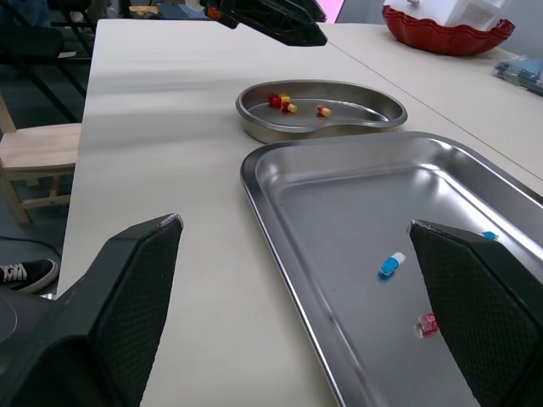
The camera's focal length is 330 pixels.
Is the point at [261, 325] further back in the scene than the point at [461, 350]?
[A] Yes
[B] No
A
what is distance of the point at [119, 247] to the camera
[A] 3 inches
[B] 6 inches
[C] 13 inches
A
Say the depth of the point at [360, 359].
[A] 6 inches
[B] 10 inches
A
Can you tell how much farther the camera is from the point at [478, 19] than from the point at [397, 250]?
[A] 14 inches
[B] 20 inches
A
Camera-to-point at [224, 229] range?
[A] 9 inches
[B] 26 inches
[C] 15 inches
A
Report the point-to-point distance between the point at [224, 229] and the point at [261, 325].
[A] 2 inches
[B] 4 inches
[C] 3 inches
C
